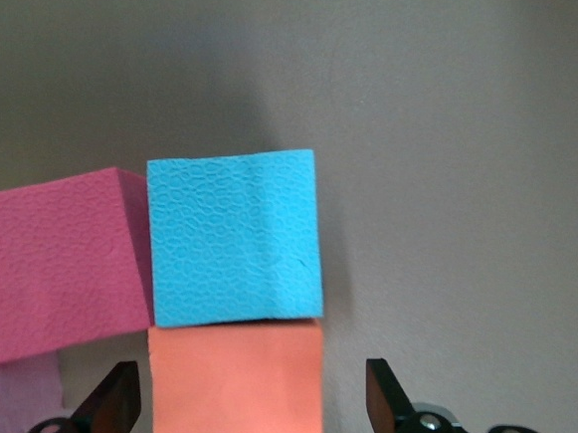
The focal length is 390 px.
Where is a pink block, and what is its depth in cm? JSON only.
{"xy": [59, 249], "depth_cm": 13.6}
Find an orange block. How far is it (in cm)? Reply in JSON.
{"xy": [238, 398], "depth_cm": 13.3}
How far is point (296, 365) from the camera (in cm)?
13.4
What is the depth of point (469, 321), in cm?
19.6
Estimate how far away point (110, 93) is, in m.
0.198
